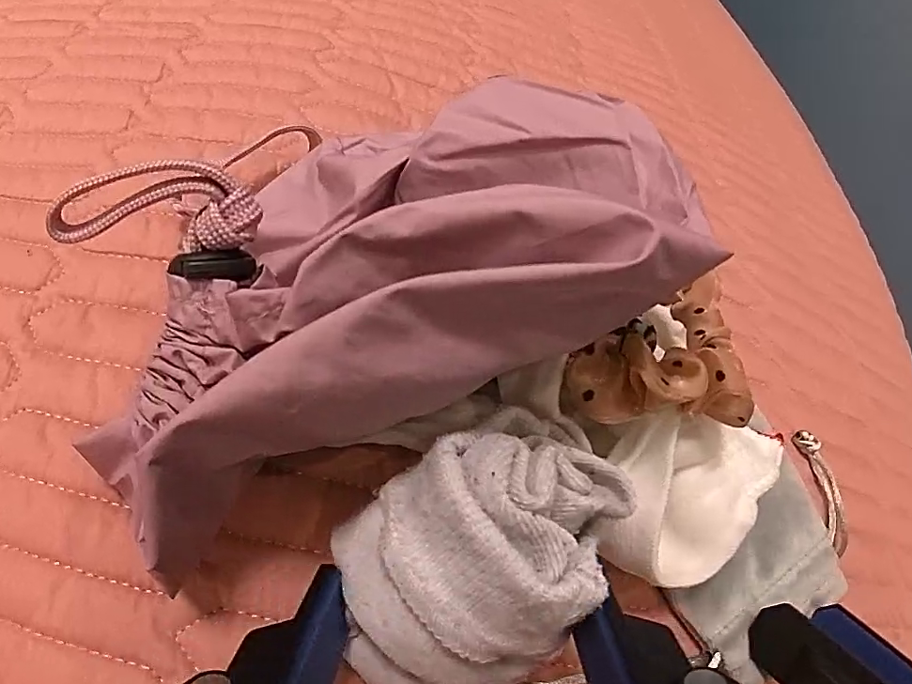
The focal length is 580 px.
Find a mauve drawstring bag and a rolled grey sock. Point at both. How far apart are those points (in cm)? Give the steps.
Mauve drawstring bag: pixel (448, 266), depth: about 8.9 cm
Rolled grey sock: pixel (486, 548), depth: about 9.6 cm
Gap across the image: about 4.6 cm
Depth gap = 9.6 - 8.9 = 0.7 cm
Straight-line distance = sqrt(gap across the image^2 + depth gap^2) = sqrt(4.6^2 + 0.7^2) = 4.7 cm
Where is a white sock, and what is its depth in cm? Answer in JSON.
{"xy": [692, 491], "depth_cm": 13.5}
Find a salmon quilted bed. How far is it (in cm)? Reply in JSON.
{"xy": [166, 50], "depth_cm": 18.6}
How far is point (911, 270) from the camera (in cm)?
67.7
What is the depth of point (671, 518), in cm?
13.5
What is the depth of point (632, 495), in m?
0.11
